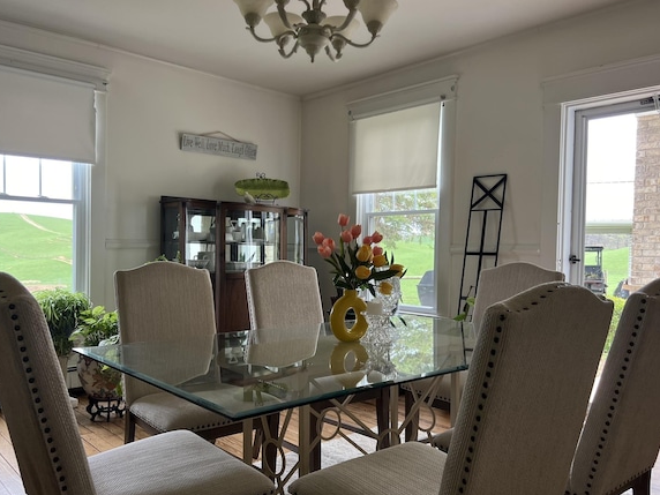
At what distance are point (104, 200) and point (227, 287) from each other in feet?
3.67

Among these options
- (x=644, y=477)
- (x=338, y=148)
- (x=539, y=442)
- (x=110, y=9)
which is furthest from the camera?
(x=338, y=148)

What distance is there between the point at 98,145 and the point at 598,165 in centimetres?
345

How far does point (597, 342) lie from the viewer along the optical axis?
1264mm

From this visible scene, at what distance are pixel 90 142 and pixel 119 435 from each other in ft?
6.79

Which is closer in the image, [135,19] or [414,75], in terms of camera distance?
[135,19]

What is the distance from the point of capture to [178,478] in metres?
1.45

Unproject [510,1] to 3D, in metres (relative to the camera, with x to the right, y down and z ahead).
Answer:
(1.05, -1.43, 3.37)

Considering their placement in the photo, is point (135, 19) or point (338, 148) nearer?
point (135, 19)

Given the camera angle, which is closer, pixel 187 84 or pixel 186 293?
pixel 186 293

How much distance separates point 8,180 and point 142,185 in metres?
0.93

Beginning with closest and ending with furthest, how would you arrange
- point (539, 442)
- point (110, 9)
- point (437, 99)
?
point (539, 442), point (110, 9), point (437, 99)

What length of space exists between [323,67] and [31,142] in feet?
7.36

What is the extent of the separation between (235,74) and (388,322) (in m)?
3.25

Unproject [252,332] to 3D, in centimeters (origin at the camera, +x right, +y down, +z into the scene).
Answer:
(-35, 38, 251)

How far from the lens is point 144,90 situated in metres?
4.38

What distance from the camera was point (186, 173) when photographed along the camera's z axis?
4631mm

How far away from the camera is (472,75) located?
4.15m

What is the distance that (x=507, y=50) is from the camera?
396 centimetres

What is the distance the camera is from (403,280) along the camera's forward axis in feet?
15.6

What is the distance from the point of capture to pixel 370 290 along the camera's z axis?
2.20 metres

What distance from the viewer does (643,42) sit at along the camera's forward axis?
11.0ft

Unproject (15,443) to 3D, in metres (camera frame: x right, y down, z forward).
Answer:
(-0.76, 0.47, 1.34)
